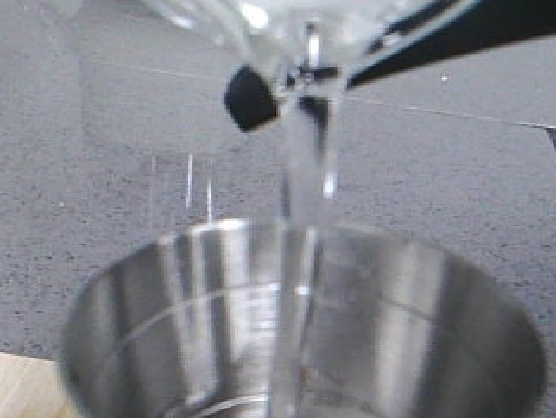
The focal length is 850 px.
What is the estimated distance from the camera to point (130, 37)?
76.5 cm

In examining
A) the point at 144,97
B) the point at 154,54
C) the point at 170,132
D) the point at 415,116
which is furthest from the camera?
the point at 154,54

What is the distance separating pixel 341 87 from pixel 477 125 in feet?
1.970

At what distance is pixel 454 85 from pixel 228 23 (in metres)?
0.703

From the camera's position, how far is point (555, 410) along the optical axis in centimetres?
36.2

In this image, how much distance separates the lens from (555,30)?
0.345 ft

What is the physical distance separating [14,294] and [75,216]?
8.1 cm

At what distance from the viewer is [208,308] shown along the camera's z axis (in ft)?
0.370

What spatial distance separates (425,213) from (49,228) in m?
0.223

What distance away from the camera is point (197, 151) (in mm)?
558

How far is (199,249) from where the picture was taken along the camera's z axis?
0.110 metres

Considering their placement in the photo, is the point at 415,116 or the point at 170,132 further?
the point at 415,116

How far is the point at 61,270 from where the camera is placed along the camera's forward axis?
1.340ft

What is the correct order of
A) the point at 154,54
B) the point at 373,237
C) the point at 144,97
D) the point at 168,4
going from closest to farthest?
the point at 168,4, the point at 373,237, the point at 144,97, the point at 154,54

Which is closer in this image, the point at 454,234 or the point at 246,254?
the point at 246,254

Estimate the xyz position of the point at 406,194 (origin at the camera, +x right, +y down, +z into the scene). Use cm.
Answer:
(8.2, -0.9, 54.1)

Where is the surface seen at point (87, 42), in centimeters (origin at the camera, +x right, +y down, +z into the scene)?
(-16.4, -14.3, 73.7)

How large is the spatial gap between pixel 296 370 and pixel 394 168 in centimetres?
46.7

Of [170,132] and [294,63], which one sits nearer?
[294,63]

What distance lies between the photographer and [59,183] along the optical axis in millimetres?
489

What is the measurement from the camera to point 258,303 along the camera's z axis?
0.115 metres

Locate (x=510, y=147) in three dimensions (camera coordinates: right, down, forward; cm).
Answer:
(17.5, -4.6, 64.2)
